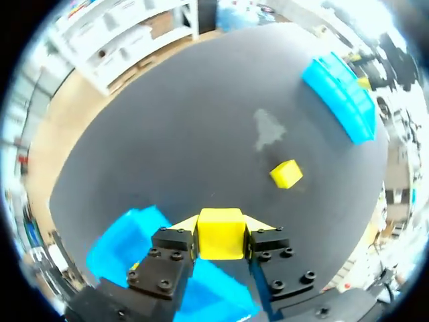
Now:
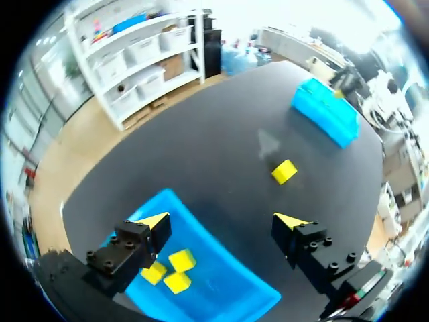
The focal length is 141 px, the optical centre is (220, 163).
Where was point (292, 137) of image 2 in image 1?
[300, 122]
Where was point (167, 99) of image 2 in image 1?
[156, 57]
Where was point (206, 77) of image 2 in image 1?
[200, 33]
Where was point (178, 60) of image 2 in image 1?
[167, 16]
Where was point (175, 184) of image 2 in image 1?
[150, 185]
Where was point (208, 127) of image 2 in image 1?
[189, 104]
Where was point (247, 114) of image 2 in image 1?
[243, 85]
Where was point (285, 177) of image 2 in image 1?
[287, 182]
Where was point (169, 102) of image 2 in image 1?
[158, 60]
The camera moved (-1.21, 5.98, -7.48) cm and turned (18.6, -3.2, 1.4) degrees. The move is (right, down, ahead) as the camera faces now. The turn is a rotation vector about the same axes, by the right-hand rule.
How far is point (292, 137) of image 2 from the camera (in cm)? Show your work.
In image 1: (300, 122)
Lens distortion: too large to triangulate
Estimated depth ≈ 31.3 cm
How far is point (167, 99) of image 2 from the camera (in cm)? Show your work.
In image 1: (156, 57)
Lens distortion: too large to triangulate
Estimated depth ≈ 141.7 cm
